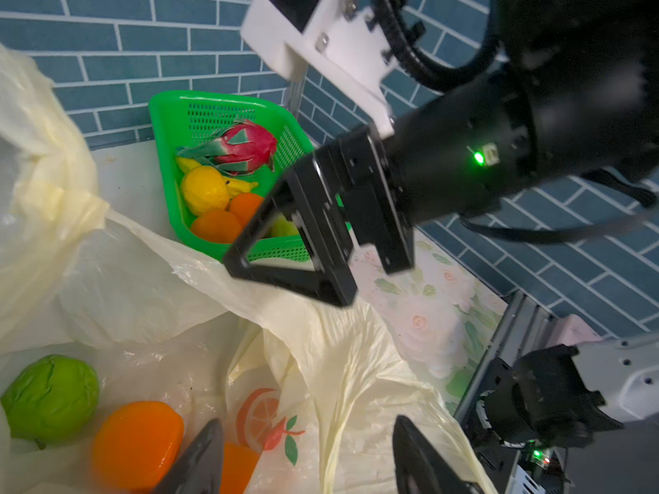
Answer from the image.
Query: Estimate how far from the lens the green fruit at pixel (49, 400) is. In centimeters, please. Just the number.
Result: 21
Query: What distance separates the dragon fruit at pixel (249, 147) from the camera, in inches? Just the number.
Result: 20
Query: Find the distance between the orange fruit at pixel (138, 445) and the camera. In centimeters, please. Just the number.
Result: 22
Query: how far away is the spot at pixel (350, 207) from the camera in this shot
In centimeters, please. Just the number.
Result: 12
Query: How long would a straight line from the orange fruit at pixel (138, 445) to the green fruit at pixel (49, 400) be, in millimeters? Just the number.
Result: 86
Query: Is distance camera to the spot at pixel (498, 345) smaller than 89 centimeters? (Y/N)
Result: Y
